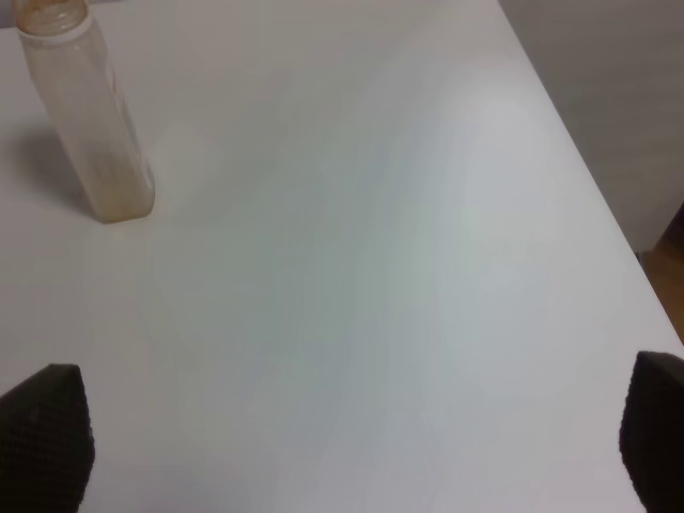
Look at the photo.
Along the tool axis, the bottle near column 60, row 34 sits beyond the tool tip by 27.7 cm.
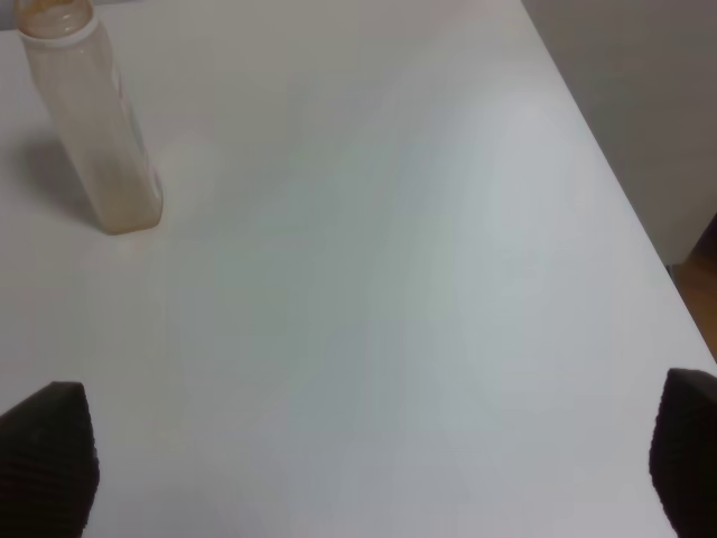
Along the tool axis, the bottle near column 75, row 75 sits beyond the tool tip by 28.6 cm.
